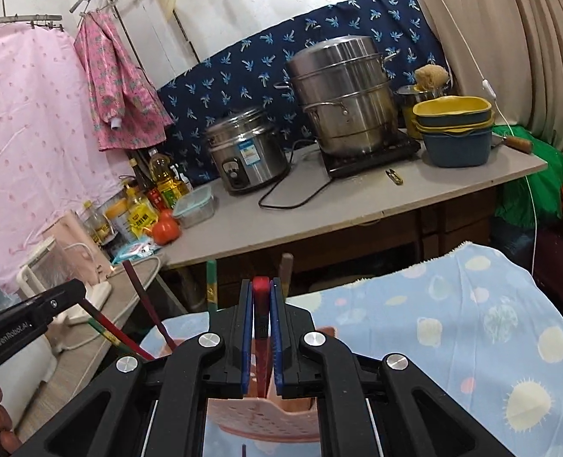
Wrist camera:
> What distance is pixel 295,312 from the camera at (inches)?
Looks like 3.8 in.
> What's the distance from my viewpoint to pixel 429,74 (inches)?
About 24.4 in.
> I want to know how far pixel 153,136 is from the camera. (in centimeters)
I'd say 102.3 cm.
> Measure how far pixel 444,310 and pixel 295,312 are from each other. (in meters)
About 0.289 m apart.
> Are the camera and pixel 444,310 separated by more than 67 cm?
nope
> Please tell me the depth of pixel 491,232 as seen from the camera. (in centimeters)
Estimated at 66.2 cm.
